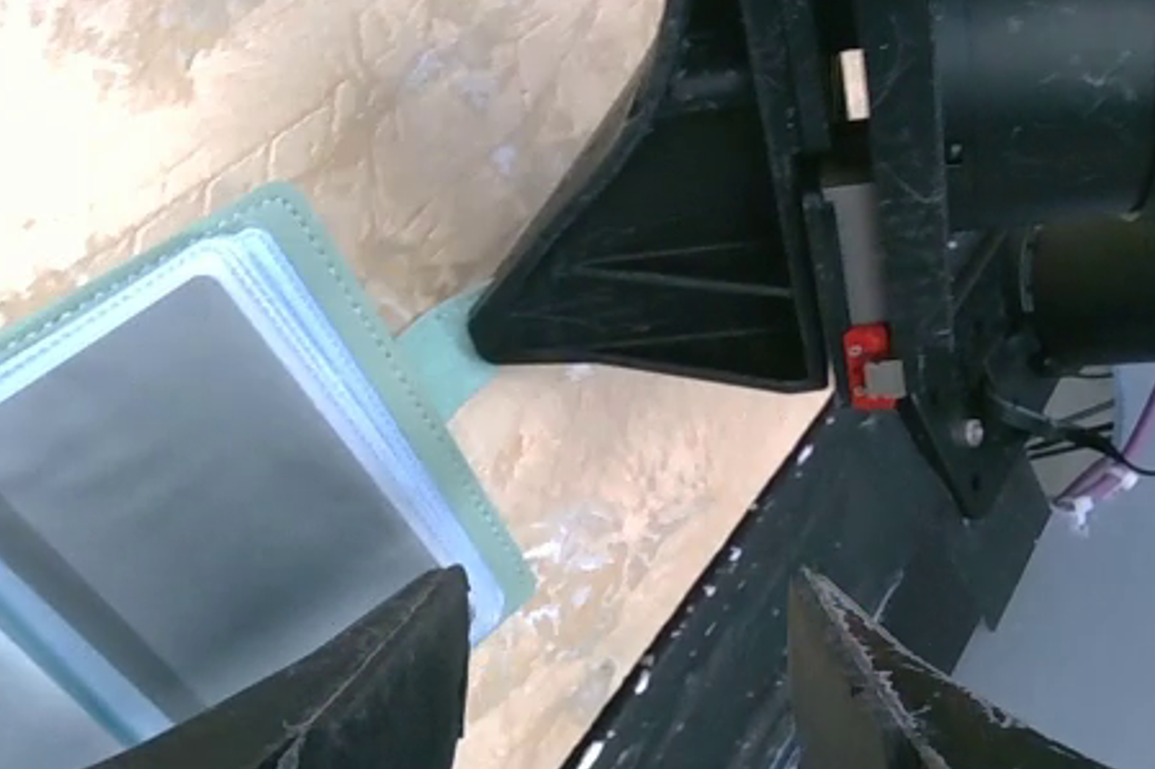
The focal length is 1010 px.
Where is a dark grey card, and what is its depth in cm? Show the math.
Pixel: (163, 484)
Endpoints: (54, 605), (313, 406)
Size in pixels = sqrt((313 - 54)^2 + (605 - 406)^2) = 327 px
True size ≈ 5.4 cm
Distance = focal length * true size / size in pixels = 1010 * 5.4 / 327 = 16.7 cm
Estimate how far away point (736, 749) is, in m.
0.288
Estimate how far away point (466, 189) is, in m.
0.231
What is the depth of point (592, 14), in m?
0.257
